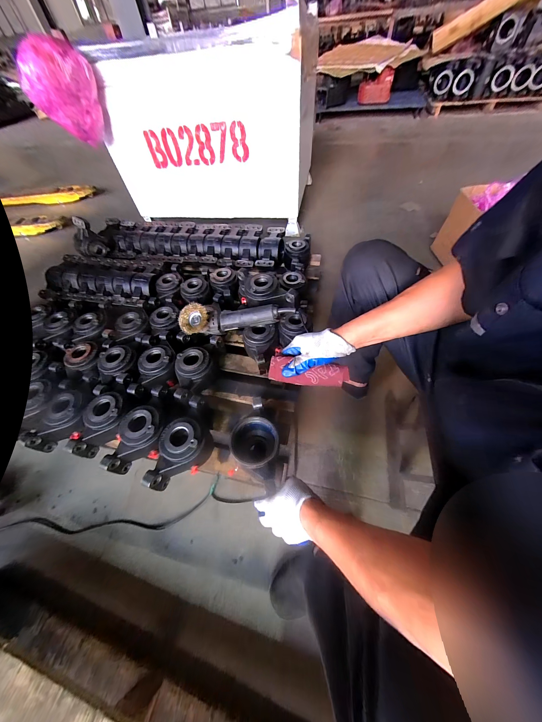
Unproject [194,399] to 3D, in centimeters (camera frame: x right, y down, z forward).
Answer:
(-20.3, 10.5, 61.1)

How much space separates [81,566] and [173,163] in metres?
1.668

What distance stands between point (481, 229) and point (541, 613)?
1.254 ft

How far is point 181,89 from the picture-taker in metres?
0.972

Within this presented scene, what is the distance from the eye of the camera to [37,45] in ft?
2.737

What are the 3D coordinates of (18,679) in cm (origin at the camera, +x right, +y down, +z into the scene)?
(-44.7, 56.5, 40.6)

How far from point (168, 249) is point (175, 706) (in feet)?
4.548

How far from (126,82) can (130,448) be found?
1.482 metres

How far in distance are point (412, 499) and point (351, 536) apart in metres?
0.488

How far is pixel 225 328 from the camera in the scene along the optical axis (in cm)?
71.7

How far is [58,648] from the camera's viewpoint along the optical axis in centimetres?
49.9

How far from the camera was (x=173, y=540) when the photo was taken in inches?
23.38

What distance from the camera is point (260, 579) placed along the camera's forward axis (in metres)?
0.539

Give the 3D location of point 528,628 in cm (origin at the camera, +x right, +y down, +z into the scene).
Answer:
(15.2, 15.8, 13.5)

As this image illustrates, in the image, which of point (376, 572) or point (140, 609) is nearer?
point (376, 572)

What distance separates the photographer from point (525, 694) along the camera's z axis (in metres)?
0.121

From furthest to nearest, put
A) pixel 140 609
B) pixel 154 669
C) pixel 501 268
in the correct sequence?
1. pixel 140 609
2. pixel 154 669
3. pixel 501 268

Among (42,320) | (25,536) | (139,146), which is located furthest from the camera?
(139,146)

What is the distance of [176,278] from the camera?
907 mm

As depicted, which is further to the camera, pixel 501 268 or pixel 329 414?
pixel 329 414

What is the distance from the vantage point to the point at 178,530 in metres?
0.606

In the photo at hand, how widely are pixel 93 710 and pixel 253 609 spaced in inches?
11.43
